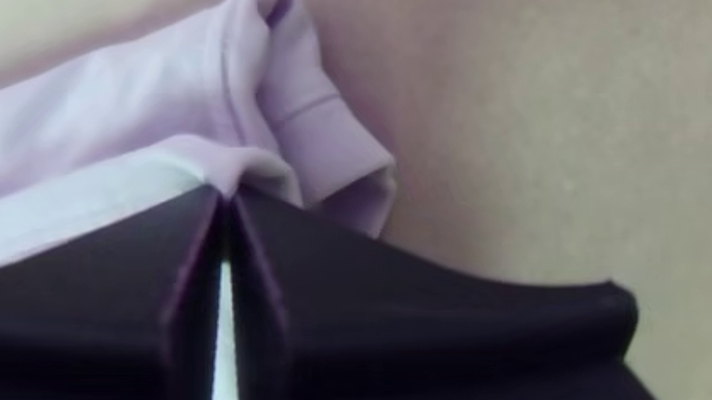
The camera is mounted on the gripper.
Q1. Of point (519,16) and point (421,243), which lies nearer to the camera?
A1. Point (519,16).

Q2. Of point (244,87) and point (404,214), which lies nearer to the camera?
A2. Point (244,87).

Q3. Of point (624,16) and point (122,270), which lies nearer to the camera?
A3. Point (122,270).

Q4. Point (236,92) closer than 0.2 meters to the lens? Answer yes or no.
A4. Yes.

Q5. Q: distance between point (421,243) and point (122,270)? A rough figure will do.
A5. Around 0.10 meters.

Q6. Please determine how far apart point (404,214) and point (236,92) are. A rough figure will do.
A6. Around 0.05 meters.

